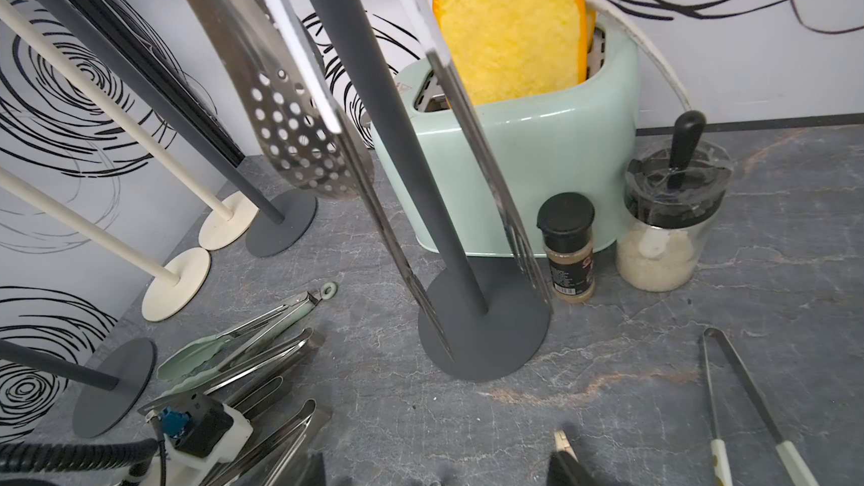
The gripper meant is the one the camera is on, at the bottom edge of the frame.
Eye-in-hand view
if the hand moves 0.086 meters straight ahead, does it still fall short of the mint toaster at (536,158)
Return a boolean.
True
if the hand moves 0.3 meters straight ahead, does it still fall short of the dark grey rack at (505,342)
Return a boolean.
False
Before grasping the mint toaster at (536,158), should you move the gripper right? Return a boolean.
True
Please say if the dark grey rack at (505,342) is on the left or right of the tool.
Right
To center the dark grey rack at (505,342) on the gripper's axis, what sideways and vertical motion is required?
0.068 meters to the right, then 0.113 meters down
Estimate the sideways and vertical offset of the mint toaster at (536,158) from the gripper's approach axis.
0.076 meters to the right, then 0.048 meters up
